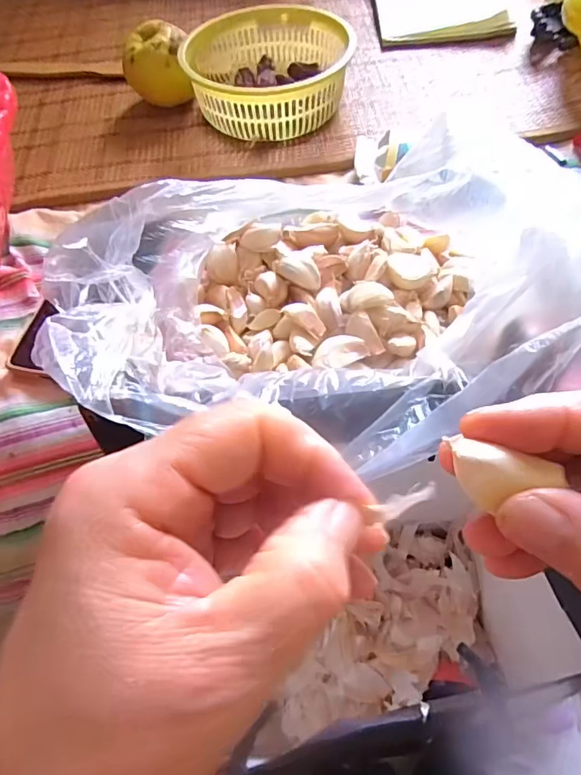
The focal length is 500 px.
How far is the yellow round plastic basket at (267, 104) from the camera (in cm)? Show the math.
Opposite edges: (177, 54), (354, 54)
Actual span ≈ 16.5 cm
Apparent span = 354 - 177 = 177 px
Depth = focal length × actual span / apparent span = 500 × 16.5 / 177 = 46.6 cm
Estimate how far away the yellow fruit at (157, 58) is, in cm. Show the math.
Opposite edges: (158, 19), (158, 106)
Actual span ≈ 8.2 cm
Apparent span = 106 - 19 = 87 px
Depth = focal length × actual span / apparent span = 500 × 8.2 / 87 = 47.1 cm
